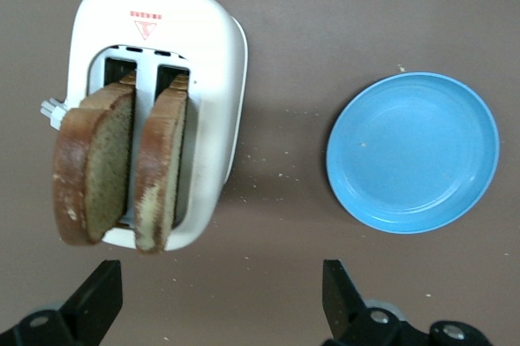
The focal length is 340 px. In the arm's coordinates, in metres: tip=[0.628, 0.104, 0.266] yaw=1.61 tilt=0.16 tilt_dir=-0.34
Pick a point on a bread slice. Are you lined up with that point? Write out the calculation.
Bread slice: pixel (92, 156)
Spot straight below the gripper: (249, 135)
Error right in the picture ≈ -0.085 m
Error up in the picture ≈ 0.041 m, ignoring height (the point only appears below the landing spot because of the viewpoint)
Picture right, in the arm's axes = (cos(yaw), sin(yaw)) = (cos(1.61), sin(1.61)) = (-0.039, 0.999)
Picture up, in the arm's axes = (-sin(yaw), cos(yaw)) = (-0.999, -0.039)
Move = error right × picture right + error up × picture up = -0.085 × (-0.039, 0.999) + 0.041 × (-0.999, -0.039) = (-0.038, -0.087) m
Target = tip + move = (0.628, 0.104) + (-0.038, -0.087) = (0.590, 0.017) m
Distance to move = √((-0.038)² + (-0.087)²) = 0.095 m
Lined up (within 0.02 m)? 0.095 ≥ 0.02, so no
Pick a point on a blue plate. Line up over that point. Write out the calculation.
Blue plate: pixel (413, 151)
Spot straight below the gripper: (249, 135)
Error right in the picture ≈ 0.201 m
Error up in the picture ≈ -0.021 m
Picture right, in the arm's axes = (cos(yaw), sin(yaw)) = (cos(1.61), sin(1.61)) = (-0.039, 0.999)
Picture up, in the arm's axes = (-sin(yaw), cos(yaw)) = (-0.999, -0.039)
Move = error right × picture right + error up × picture up = 0.201 × (-0.039, 0.999) + (-0.021) × (-0.999, -0.039) = (0.013, 0.202) m
Target = tip + move = (0.628, 0.104) + (0.013, 0.202) = (0.641, 0.306) m
Distance to move = √(0.013² + 0.202²) = 0.202 m
Lined up before the move (within 0.02 m)? 0.202 ≥ 0.02, so no
